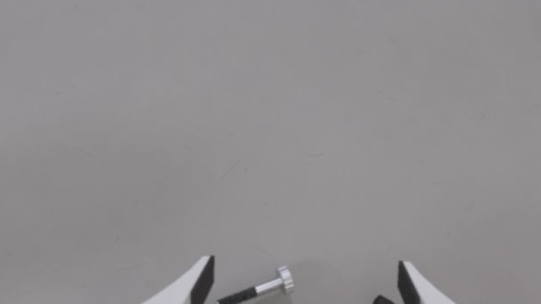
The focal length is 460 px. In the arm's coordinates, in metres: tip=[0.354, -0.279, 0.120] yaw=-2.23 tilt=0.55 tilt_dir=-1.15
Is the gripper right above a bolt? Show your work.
Bolt: at (260, 289)
Going straight down, the gripper lands at: (254, 281)
Gap right in the image: about 0.001 m
Gap up in the image: about -0.005 m
Image right, in the arm's axes = (cos(yaw), sin(yaw)) = (cos(-2.23), sin(-2.23)) = (-0.612, -0.790)
Image up, in the arm's axes = (-sin(yaw), cos(yaw)) = (0.790, -0.612)
Move = gap right * image right + gap up * image up = 0.001 * (-0.612, -0.790) + (-0.005) * (0.790, -0.612) = (-0.005, 0.002) m
Target = tip + move = (0.354, -0.279) + (-0.005, 0.002) = (0.349, -0.277) m
Length of the move = sqrt((-0.005)^2 + 0.002^2) = 0.005 m
Lined up (within 0.02 m)? 0.005 < 0.02, so yes
